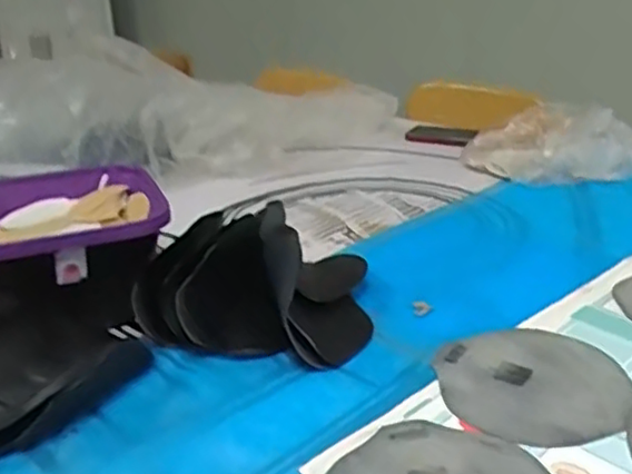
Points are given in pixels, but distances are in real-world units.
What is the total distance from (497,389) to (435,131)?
89.5cm

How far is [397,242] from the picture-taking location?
34.39 inches

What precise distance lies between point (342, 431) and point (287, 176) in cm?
63.8

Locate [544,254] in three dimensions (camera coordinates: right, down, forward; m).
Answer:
(0.268, 0.020, 0.833)

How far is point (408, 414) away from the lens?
54.4 cm

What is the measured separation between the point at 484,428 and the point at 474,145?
2.567 ft

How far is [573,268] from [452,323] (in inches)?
8.15

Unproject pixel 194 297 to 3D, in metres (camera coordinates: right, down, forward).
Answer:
(-0.104, 0.052, 0.618)

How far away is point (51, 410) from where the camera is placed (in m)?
0.504

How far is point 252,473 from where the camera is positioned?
1.612ft

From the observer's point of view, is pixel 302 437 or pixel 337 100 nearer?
pixel 302 437

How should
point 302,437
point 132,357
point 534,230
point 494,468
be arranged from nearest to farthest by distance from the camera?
point 494,468 → point 302,437 → point 132,357 → point 534,230

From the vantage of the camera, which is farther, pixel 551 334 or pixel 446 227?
pixel 446 227

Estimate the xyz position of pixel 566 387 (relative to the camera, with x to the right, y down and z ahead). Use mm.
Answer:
(197, 119, 558)

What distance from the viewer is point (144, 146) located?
1.146 m

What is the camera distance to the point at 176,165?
44.31 inches

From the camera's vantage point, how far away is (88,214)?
712 mm

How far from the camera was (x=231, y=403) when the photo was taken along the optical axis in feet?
1.867

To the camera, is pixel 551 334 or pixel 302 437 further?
pixel 551 334

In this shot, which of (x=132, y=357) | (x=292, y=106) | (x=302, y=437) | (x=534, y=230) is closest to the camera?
(x=302, y=437)

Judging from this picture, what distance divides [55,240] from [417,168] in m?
0.683

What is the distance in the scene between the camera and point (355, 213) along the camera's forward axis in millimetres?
962

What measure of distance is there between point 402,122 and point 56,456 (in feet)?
3.396
